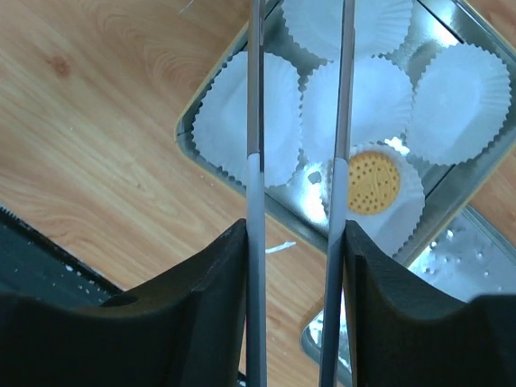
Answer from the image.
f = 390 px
Which way must the camera pan, left or right, for the cookie to leave the frame without ever passing the middle?
left

Which direction should the cookie be nudged, left or right, to bring it sideways toward the white paper cup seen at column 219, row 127 in the picture?
left

